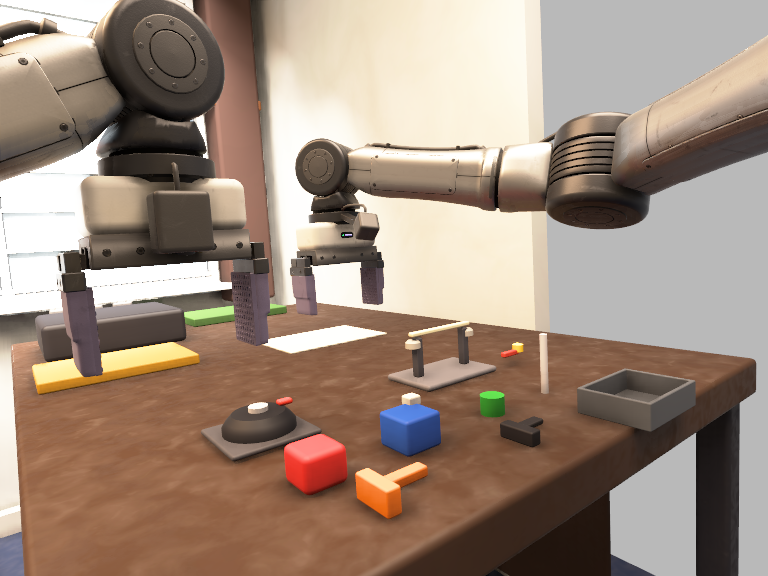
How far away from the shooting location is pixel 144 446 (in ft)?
2.29

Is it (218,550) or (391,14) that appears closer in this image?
(218,550)

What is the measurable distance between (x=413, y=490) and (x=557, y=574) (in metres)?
1.09

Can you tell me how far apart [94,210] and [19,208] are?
7.279 feet

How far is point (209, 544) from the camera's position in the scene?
0.46m

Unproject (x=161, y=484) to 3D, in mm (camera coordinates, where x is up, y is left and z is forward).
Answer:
(-229, 260, 580)

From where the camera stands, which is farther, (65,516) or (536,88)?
(536,88)

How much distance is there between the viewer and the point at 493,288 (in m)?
1.53

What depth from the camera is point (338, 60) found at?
205.3 centimetres

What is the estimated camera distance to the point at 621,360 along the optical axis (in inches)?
38.73

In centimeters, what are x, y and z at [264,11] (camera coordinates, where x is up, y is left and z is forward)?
(140.4, 60.7, 252.3)

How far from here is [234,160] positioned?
2.43 metres

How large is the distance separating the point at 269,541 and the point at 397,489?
0.414 feet

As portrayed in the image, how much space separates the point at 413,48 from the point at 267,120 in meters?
1.18

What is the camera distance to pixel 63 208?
2105 millimetres

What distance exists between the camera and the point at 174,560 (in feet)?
1.43

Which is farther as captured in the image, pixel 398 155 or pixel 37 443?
pixel 37 443

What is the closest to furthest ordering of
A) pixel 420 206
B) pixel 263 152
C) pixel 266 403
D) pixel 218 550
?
pixel 218 550
pixel 266 403
pixel 420 206
pixel 263 152

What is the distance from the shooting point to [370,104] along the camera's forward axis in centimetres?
191.5

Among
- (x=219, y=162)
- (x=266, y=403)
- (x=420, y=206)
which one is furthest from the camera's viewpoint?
(x=219, y=162)

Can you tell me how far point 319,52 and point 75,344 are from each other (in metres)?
2.15

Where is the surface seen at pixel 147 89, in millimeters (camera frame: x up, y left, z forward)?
(113, 135, 283)

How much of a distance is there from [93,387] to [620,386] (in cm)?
100.8
